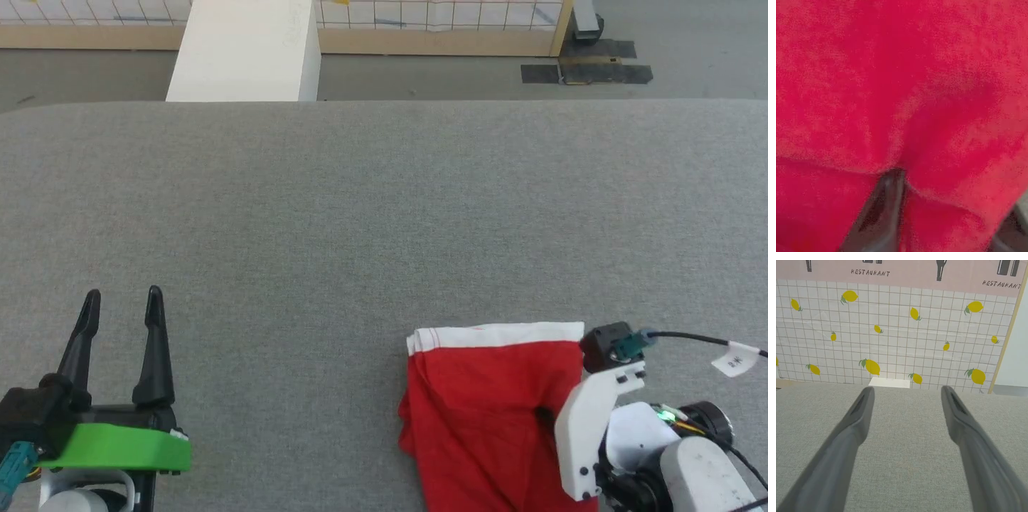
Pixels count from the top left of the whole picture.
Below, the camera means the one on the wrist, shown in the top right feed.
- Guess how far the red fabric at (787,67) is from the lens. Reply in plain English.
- It's 10.5 cm away.
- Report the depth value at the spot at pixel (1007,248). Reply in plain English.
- Roughly 7.3 cm from the viewpoint.
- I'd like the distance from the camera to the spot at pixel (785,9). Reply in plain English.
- About 10.5 cm from the camera.
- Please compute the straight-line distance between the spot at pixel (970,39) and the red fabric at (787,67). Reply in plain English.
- That's roughly 5.1 cm.
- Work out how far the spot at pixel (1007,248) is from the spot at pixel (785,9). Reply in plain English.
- Somewhere around 8.5 cm.
